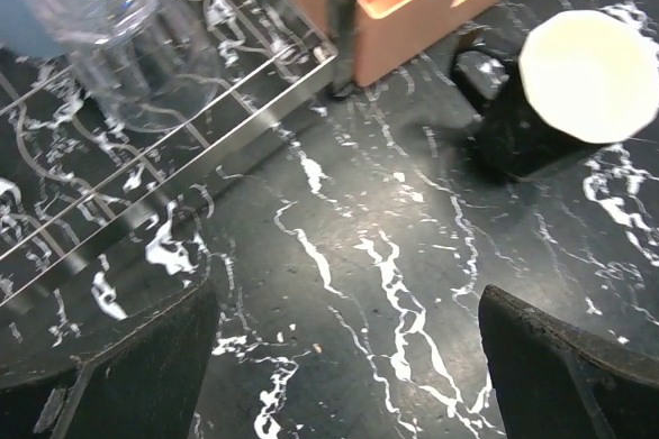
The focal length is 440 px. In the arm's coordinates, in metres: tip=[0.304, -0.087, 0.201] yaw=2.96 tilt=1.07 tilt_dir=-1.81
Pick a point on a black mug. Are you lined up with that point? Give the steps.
Black mug: at (518, 145)
Going straight down, the gripper lands at: (323, 311)
Gap right in the picture ≈ 0.123 m
Gap up in the picture ≈ 0.106 m
Picture right, in the arm's axes = (cos(yaw), sin(yaw)) = (cos(2.96), sin(2.96)) = (-0.984, 0.181)
Picture up, in the arm's axes = (-sin(yaw), cos(yaw)) = (-0.181, -0.984)
Move = gap right × picture right + gap up × picture up = 0.123 × (-0.984, 0.181) + 0.106 × (-0.181, -0.984) = (-0.140, -0.082) m
New position = tip + move = (0.304, -0.087) + (-0.140, -0.082) = (0.164, -0.169) m
Length of the move = √((-0.140)² + (-0.082)²) = 0.162 m
Lined up (within 0.02 m)? 0.162 ≥ 0.02, so no
